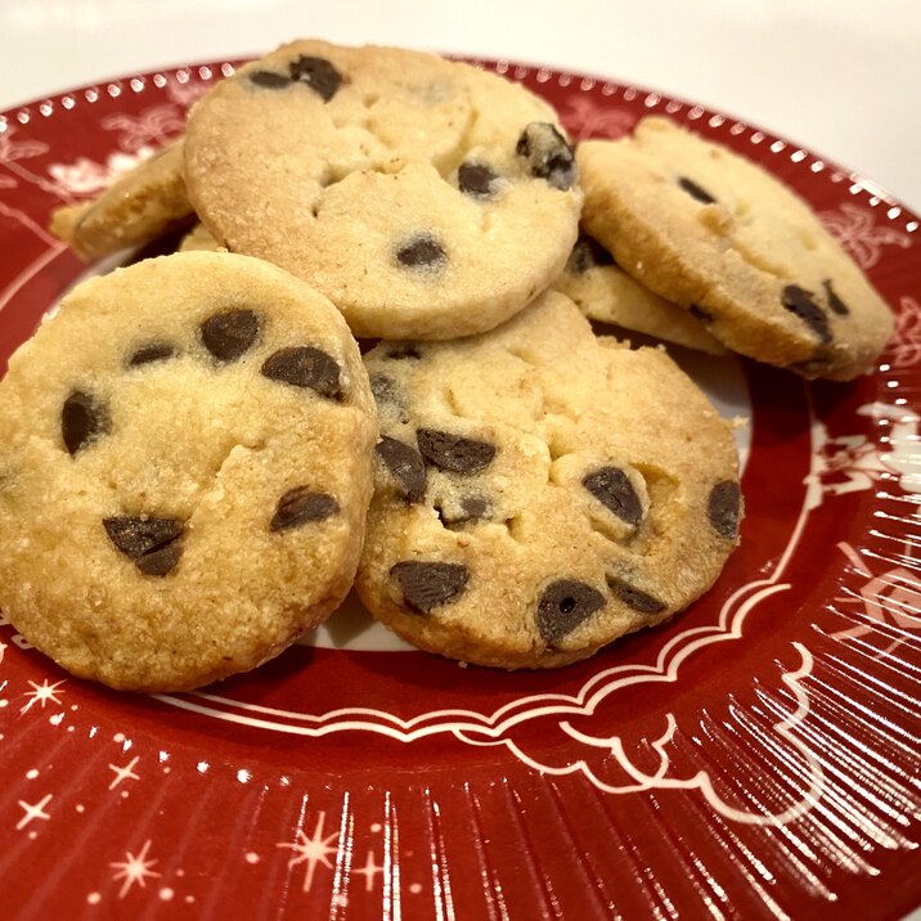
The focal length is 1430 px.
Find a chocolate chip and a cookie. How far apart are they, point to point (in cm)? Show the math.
Chocolate chip: pixel (305, 371), depth ≈ 17.5 cm
Cookie: pixel (386, 184), depth ≈ 20.3 cm
Offset across the image ≈ 2.9 cm
Depth offset = 20.3 - 17.5 = 2.8 cm
Distance = √(offset across the image² + depth offset²) = √(2.9² + 2.8²) = 4.0 cm
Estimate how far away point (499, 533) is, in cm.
18.4
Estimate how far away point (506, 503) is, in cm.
18.7
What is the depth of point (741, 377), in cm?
23.1
